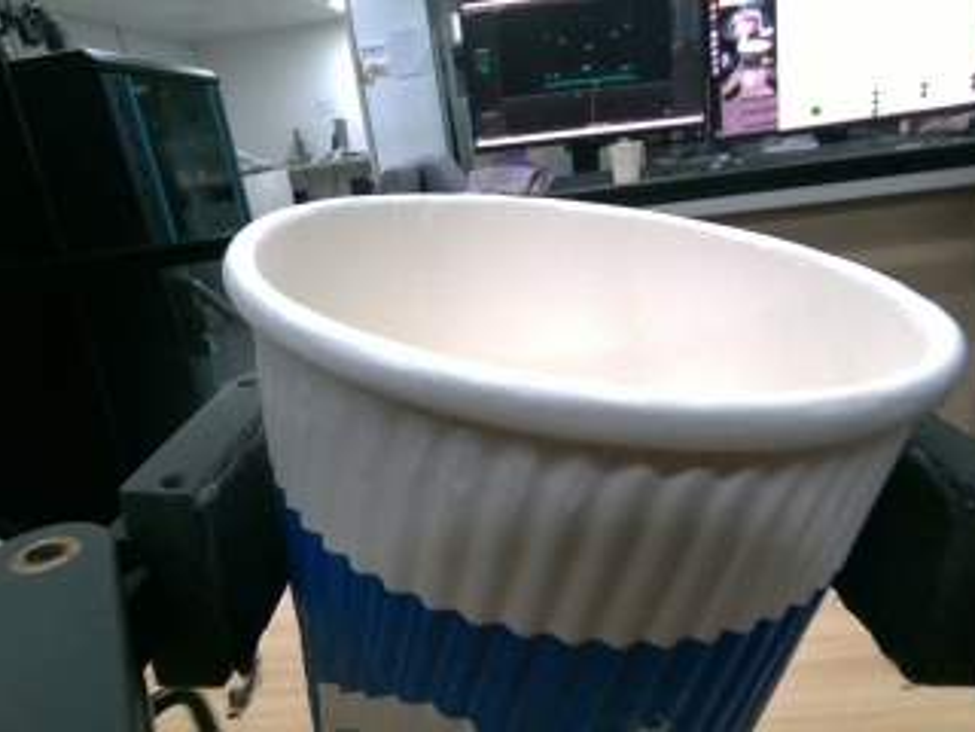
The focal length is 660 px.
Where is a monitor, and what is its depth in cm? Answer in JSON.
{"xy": [586, 68], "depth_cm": 166.4}
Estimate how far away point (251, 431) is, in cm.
7.8
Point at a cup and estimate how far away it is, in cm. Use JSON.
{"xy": [620, 404], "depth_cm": 4.6}
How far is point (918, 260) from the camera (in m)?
1.43
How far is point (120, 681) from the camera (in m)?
0.05
